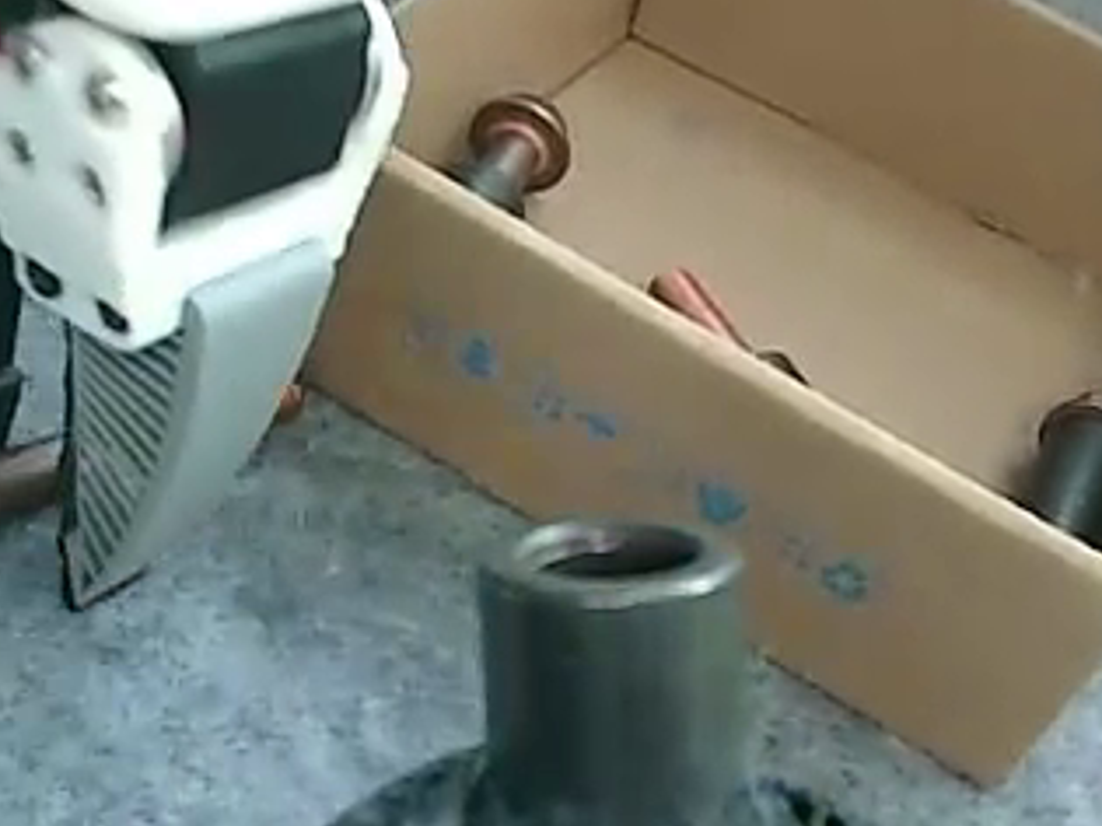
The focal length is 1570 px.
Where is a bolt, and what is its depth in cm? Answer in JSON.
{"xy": [519, 138], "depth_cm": 30.8}
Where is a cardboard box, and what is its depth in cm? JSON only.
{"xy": [939, 197], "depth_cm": 36.2}
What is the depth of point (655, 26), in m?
0.364
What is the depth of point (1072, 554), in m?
0.219
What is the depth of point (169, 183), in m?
0.170
